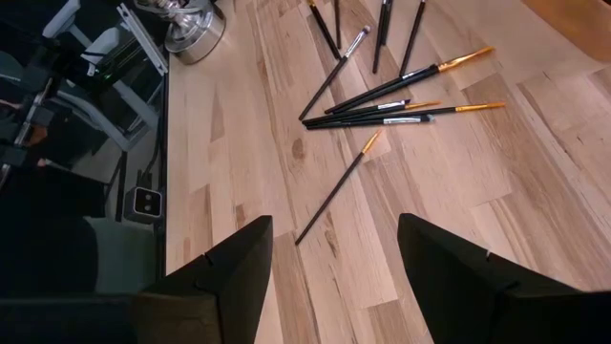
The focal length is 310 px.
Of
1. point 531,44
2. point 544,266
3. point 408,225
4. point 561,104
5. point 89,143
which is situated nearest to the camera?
point 408,225

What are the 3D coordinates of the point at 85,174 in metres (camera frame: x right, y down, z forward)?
(-1.794, 0.022, 2.426)

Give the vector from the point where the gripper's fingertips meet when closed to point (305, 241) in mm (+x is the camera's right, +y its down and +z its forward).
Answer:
(-17, 61, 243)

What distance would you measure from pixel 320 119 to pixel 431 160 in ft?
0.49

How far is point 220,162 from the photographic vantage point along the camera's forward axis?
1.542 ft

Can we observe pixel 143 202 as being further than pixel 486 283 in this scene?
Yes

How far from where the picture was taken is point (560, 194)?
25.1 cm

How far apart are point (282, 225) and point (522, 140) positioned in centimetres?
26.4

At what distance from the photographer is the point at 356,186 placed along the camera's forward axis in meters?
0.34

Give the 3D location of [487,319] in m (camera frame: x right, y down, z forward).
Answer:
(0.035, 0.030, 0.062)

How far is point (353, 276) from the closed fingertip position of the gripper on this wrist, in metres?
0.22

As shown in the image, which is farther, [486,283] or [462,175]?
[462,175]

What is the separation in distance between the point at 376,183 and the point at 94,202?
2351mm

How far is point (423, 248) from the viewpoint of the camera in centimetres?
8.6

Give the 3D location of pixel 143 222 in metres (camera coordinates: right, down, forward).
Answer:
(-0.258, 0.077, 0.472)

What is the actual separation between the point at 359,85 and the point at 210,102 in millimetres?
278

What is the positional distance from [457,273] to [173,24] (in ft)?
2.19

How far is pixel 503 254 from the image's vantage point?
0.842ft

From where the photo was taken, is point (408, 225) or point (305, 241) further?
point (305, 241)

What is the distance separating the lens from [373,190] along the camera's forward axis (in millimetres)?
332

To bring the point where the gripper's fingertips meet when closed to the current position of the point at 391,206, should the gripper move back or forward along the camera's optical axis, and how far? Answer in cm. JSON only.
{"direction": "forward", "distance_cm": 20.8}

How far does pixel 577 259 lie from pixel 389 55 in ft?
0.92

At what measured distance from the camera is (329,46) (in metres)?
0.43

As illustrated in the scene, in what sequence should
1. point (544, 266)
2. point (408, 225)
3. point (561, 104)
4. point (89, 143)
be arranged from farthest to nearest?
point (89, 143) → point (561, 104) → point (544, 266) → point (408, 225)

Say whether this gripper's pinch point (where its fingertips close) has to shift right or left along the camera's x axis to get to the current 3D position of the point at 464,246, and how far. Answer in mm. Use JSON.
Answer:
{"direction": "right", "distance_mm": 29}

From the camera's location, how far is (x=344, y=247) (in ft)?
1.07

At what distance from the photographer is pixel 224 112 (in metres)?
0.51
